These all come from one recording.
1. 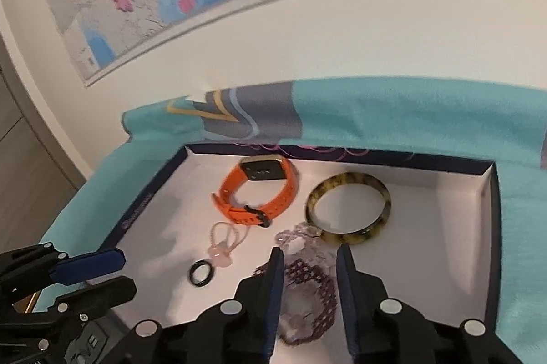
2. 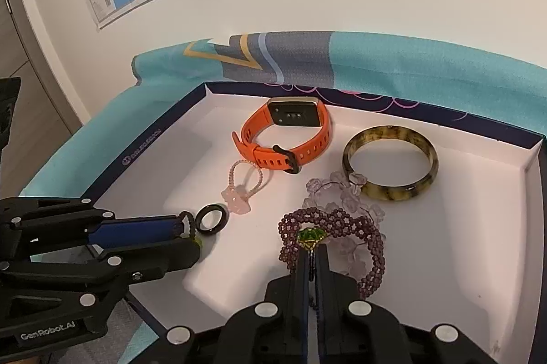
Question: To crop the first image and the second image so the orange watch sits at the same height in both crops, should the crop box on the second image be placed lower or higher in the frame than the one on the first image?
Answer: higher

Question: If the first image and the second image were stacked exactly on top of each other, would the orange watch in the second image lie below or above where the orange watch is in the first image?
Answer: above

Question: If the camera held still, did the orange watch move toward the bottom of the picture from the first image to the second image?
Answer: no

